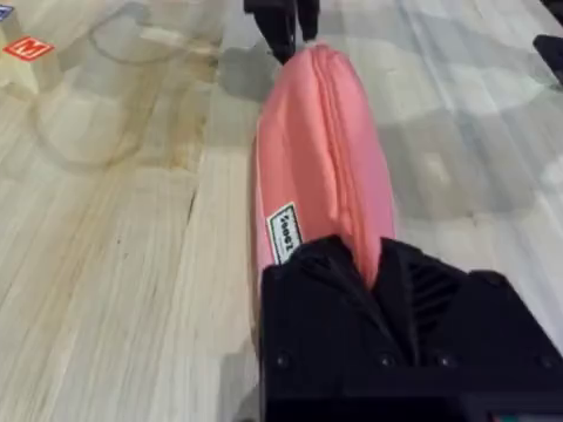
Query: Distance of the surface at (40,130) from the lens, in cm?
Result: 31.7 cm, roughly.
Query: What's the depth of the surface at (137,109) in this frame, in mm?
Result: About 352 mm from the camera.
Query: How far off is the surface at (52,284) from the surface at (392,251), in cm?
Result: Roughly 19.0 cm in a straight line.
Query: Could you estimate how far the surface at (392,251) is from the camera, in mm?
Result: Close to 179 mm.
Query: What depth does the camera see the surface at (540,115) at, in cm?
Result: The surface at (540,115) sits about 45.0 cm away.
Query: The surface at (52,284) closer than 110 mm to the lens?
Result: No.
